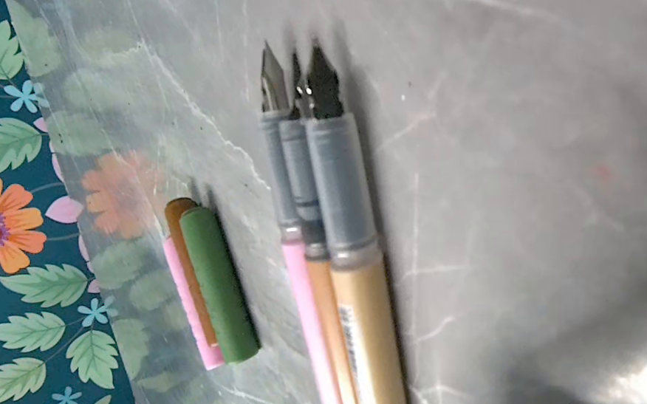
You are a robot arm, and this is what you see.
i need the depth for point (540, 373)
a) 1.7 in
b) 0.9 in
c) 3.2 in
c)
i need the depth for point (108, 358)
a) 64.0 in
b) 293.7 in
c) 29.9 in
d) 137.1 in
c)
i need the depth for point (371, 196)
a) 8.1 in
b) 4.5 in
b)
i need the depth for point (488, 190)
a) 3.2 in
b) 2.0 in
a)
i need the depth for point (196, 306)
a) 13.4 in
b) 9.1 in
b)
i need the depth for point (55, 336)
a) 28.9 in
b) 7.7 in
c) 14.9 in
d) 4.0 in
a)
